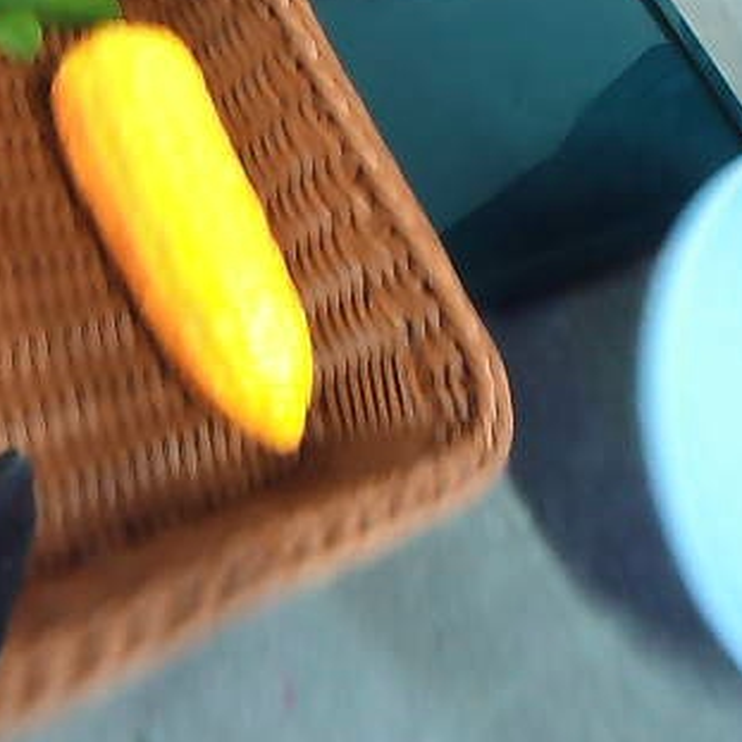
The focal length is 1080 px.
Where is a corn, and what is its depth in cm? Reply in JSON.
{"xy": [184, 225], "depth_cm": 31.4}
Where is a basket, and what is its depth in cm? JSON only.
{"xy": [394, 332], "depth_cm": 33.9}
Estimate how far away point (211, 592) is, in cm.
25.2
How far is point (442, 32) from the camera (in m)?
0.48
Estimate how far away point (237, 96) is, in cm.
37.3
